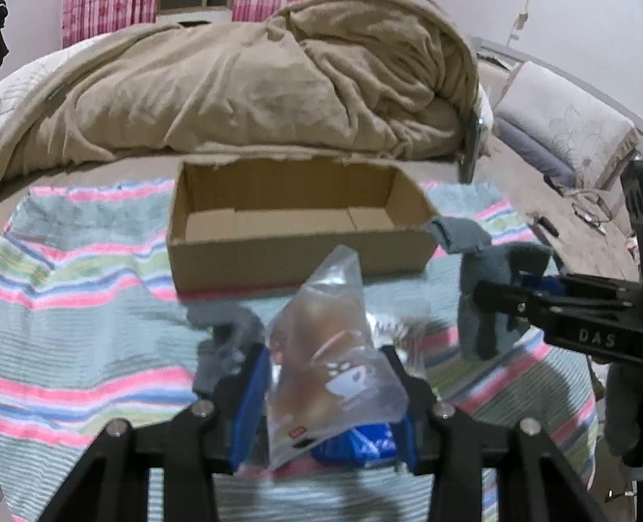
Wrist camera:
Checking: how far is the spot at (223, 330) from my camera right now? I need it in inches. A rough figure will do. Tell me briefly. Relative to the camera, the spot at (223, 330) sits at a depth of 7 in.
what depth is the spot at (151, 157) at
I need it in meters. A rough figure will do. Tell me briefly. The spot at (151, 157) has a depth from the camera of 0.45 m.
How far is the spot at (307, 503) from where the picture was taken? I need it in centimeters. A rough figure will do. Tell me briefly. Measured from the camera, the spot at (307, 503) is 13 cm away.
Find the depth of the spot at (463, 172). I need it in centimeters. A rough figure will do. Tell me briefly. The distance between the lens and the spot at (463, 172) is 65 cm.
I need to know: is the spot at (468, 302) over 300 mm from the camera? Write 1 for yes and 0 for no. 0
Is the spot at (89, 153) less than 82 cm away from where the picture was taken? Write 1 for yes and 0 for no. 1
